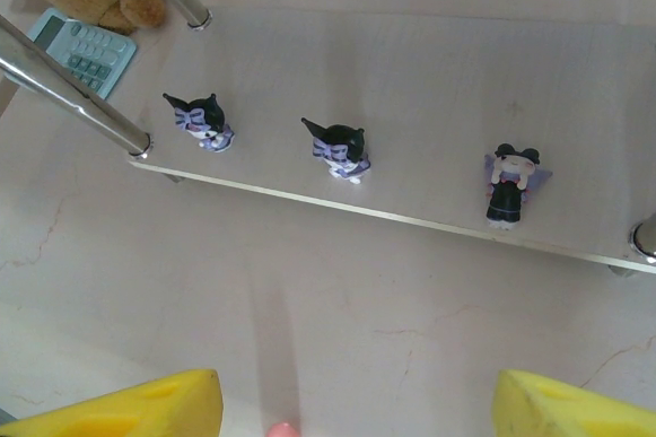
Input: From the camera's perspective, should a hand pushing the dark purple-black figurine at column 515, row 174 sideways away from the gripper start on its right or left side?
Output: left
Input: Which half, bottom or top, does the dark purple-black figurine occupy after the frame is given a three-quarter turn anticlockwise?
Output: bottom
